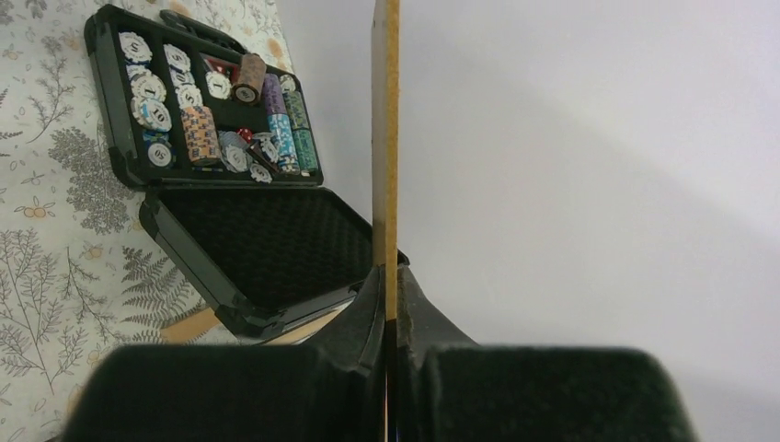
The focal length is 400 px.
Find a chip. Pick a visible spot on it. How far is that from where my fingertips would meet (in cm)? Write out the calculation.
Where the fingertips would meet: at (391, 274), depth ≈ 14.9 cm
Chip: at (136, 50), depth ≈ 46.8 cm
Forward = object depth - fingertip depth = 46.8 - 14.9 = 31.9 cm
Right of the fingertips ≈ -30.5 cm
Down from the fingertips ≈ -22.7 cm
Distance = √(forward² + right² + down²) = √(31.9² + (-30.5)² + (-22.7)²) = 49.6 cm
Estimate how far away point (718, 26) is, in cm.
50.3
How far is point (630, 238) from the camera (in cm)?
57.8
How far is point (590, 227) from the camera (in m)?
0.599
